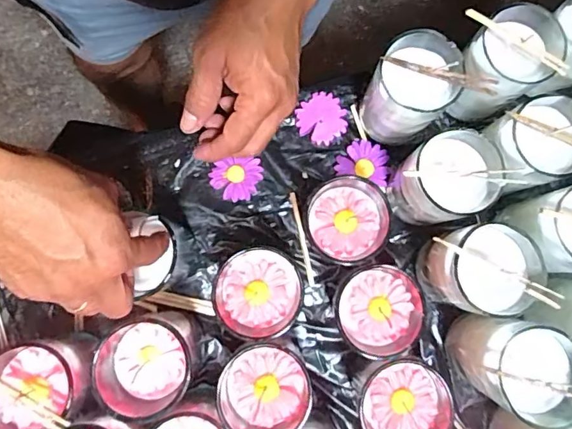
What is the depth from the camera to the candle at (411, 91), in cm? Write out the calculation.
Opposite edges: (452, 41), (369, 136)
Actual size across the line of sight ≈ 11.2 cm
Size in pixels = √((452 − 369)² + (136 − 41)²) = 126 px
Focal length ≈ 490 px
Distance from the camera = focal length × actual size ÷ size in pixels = 490 × 11.2 ÷ 126 = 43.6 cm
